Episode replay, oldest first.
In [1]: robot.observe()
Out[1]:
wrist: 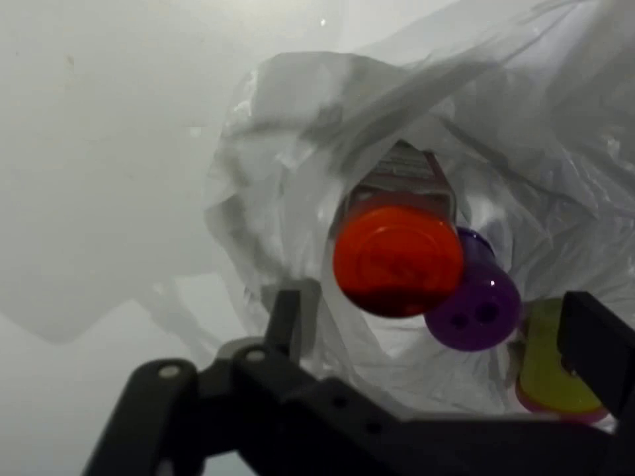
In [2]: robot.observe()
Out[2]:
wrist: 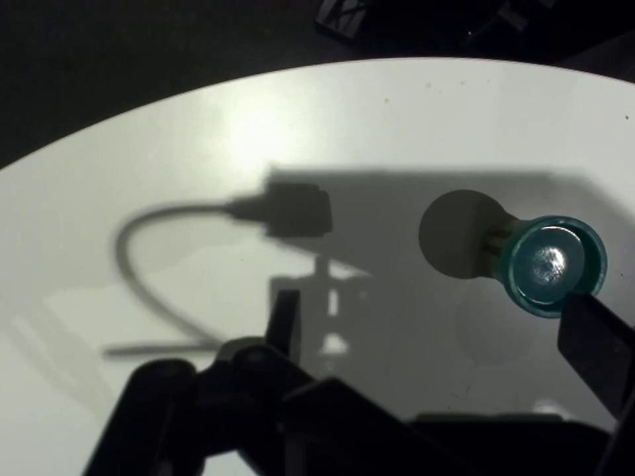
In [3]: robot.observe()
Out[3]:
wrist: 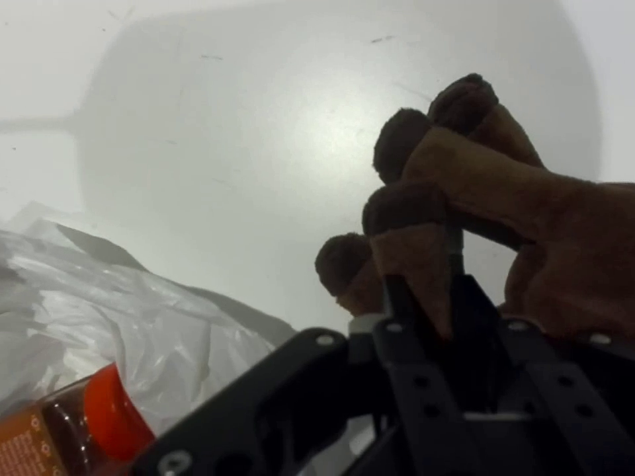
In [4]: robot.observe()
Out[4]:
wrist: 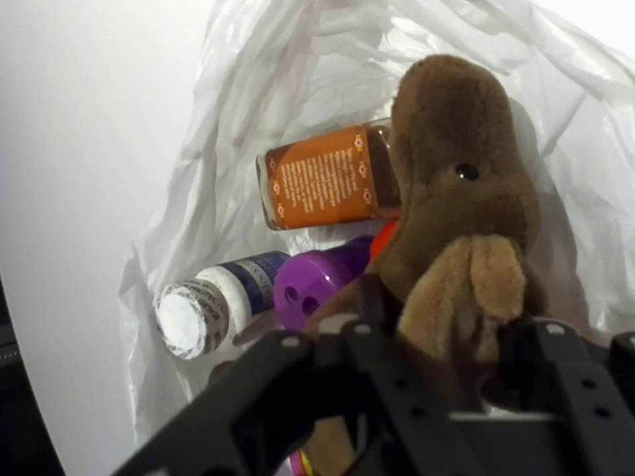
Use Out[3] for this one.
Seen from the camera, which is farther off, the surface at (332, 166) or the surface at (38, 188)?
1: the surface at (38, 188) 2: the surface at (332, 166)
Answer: 1
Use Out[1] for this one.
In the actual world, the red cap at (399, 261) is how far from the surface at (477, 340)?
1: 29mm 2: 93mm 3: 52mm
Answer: 2
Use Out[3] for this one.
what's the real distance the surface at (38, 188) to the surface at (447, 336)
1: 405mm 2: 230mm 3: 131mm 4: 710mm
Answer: 2
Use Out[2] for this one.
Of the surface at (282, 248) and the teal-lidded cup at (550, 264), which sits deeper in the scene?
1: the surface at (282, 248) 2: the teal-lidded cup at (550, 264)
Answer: 1
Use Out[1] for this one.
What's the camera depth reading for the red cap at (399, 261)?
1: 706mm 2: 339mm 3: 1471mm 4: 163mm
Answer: 4
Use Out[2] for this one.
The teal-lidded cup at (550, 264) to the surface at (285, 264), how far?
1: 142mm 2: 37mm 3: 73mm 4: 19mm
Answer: 1
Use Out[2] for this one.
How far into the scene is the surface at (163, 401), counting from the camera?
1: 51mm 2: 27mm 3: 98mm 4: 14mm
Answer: 3
